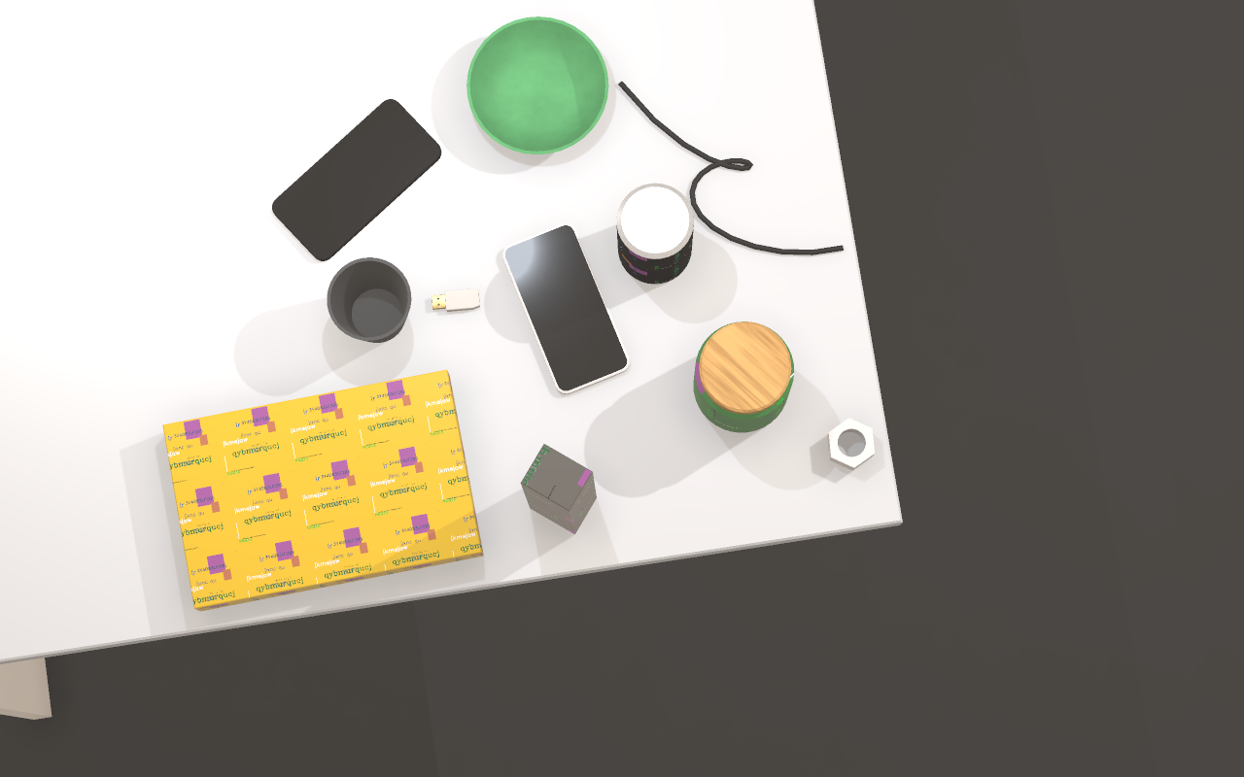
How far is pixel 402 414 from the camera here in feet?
8.024

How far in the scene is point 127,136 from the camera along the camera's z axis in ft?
8.272

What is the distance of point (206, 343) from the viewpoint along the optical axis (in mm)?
2492

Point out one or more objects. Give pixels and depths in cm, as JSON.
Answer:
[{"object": "box", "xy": [559, 489], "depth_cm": 227.8}]

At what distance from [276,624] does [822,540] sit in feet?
2.020

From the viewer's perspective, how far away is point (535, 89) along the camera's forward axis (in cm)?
252.1

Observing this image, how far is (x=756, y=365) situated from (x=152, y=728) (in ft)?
3.416

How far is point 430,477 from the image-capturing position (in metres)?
2.437

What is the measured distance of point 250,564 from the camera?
2.427 metres

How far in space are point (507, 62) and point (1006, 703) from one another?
101.0cm

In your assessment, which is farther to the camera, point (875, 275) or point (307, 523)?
point (875, 275)

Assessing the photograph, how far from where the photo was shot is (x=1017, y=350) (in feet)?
10.350

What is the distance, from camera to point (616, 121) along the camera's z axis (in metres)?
2.520

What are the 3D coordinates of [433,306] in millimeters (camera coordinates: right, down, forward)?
(-167, -73, 2489)

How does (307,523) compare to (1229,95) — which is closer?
(307,523)

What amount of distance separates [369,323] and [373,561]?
217 mm

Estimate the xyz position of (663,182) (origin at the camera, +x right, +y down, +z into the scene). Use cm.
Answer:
(3.7, -18.5, 251.1)
